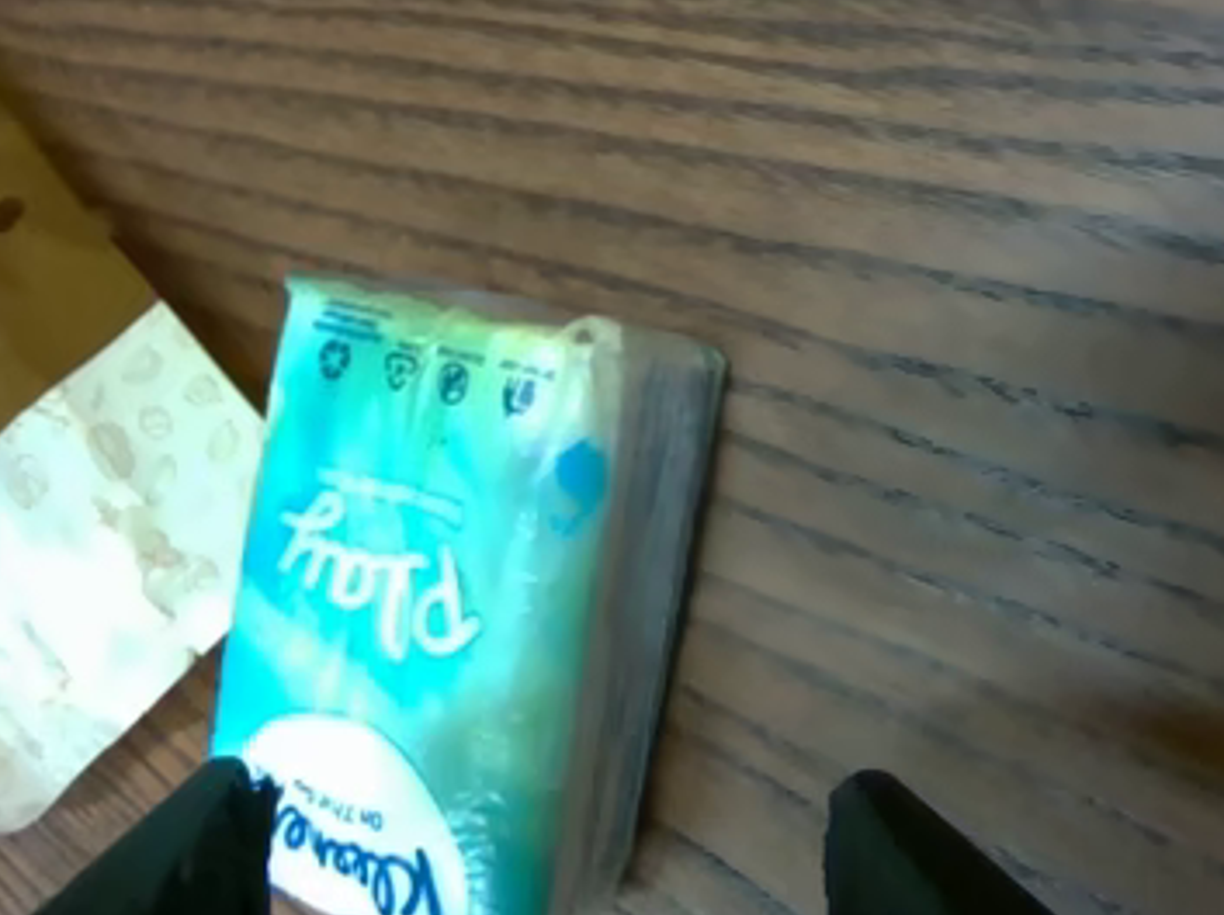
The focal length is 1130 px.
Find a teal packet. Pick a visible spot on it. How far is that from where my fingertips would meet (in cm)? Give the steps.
Where the fingertips would meet: pixel (577, 822), depth ≈ 9.5 cm
Teal packet: pixel (487, 428), depth ≈ 11.9 cm
Ahead = object depth − fingertip depth = 11.9 − 9.5 = 2.4 cm
Right of the fingertips ≈ -1.0 cm
Down from the fingertips ≈ -3.3 cm
Total distance = √(ahead² + right² + down²) = √(2.4² + (-1.0)² + (-3.3)²) = 4.2 cm
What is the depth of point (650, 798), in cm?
14.0
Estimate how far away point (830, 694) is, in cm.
12.9
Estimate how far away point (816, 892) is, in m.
0.129
